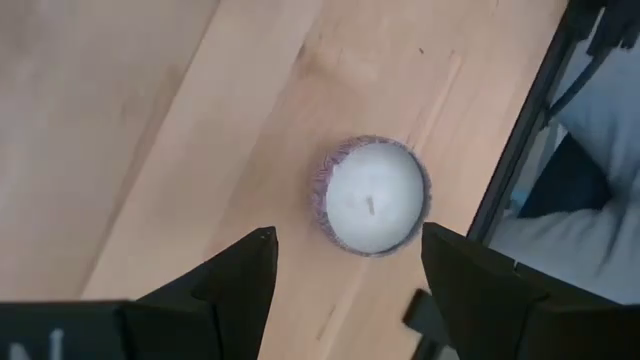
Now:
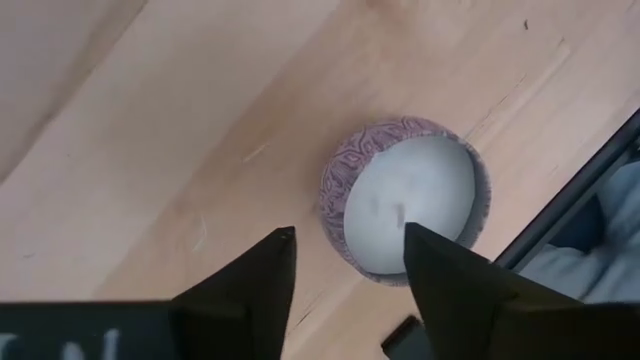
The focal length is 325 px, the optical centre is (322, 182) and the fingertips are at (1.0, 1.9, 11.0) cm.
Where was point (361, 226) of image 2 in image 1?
[343, 219]
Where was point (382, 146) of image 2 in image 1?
[337, 161]
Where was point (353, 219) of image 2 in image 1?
[335, 215]
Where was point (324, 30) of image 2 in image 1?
[282, 96]
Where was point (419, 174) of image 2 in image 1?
[375, 172]
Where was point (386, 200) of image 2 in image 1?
[358, 197]
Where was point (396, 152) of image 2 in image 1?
[349, 162]
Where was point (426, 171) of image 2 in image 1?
[379, 169]
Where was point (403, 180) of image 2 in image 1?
[365, 180]
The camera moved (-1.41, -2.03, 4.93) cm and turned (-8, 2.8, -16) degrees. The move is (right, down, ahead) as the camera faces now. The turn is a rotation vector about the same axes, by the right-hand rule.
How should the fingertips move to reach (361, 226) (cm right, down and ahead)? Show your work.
Same point in image 1: (343, 219)
Lens distortion: small
Without the rotation = (343, 219) rotated by (8, -2.8, 16) degrees = (323, 176)
Parallax in y = 176 - 226 = -50 px
Pixels from centre = 176 - 182 = -6 px
Depth = (focal length * move down - pixels from centre * move ahead) / parallax = (325 * (-2.03) - (-6) * 4.93) / (-50) = (-659.75 - (-29.58)) / (-50) = -630.17 / (-50) = 12.6 cm
Right of the camera = (x - centre x) * depth / focal length = (361 - 322) * 12.6 / 325 = 1.5 cm
Down from the camera = (y - centre y) * depth / focal length = (226 - 182) * 12.6 / 325 = 1.7 cm
From the fingertips = (right, down, depth) - fingertips = (1.5, 1.7, 12.6) - (1.0, 1.9, 11.0) = (0.5, -0.2, 1.6) cm
Between the fingers? no
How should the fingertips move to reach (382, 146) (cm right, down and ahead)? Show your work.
Same point in image 1: (337, 161)
Lens distortion: small
Without the rotation = (337, 161) rotated by (8, -2.8, 16) degrees = (333, 118)
Parallax in x = 333 - 382 = -49 px
Pixels from centre = 333 - 322 = 11 px
Depth = (focal length * move right - pixels from centre * move ahead) / parallax = (325 * (-1.41) - 11 * 4.93) / (-49) = (-458.25 - 54.23) / (-49) = -512.48 / (-49) = 10.5 cm
Right of the camera = (x - centre x) * depth / focal length = (382 - 322) * 10.5 / 325 = 1.9 cm
Down from the camera = (y - centre y) * depth / focal length = (146 - 182) * 10.5 / 325 = -1.2 cm
From the fingertips = (right, down, depth) - fingertips = (1.9, -1.2, 10.5) - (1.0, 1.9, 11.0) = (0.9, -3.1, -0.5) cm
Between the fingers? no
